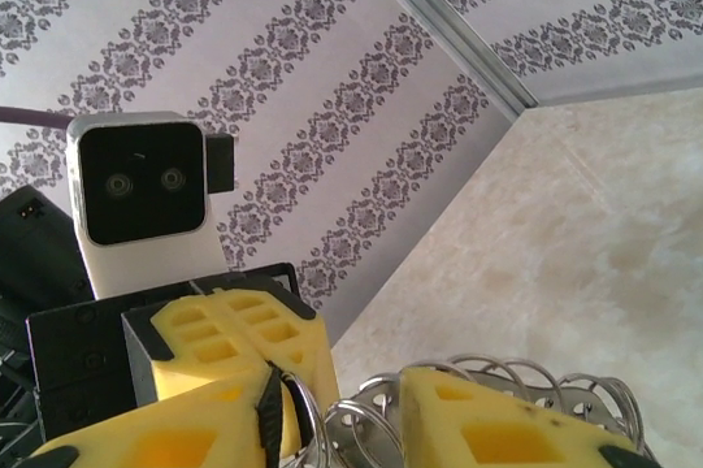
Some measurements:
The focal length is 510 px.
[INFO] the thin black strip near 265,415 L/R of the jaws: left
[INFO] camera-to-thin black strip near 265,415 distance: 8 centimetres
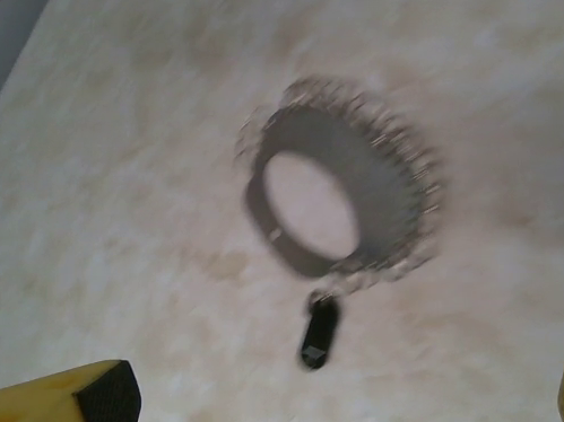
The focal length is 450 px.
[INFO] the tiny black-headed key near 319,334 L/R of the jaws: left
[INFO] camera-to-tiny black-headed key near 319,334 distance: 30 centimetres
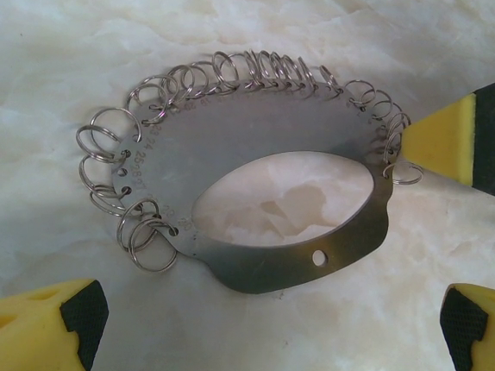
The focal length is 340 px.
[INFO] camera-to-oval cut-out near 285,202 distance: 18 centimetres
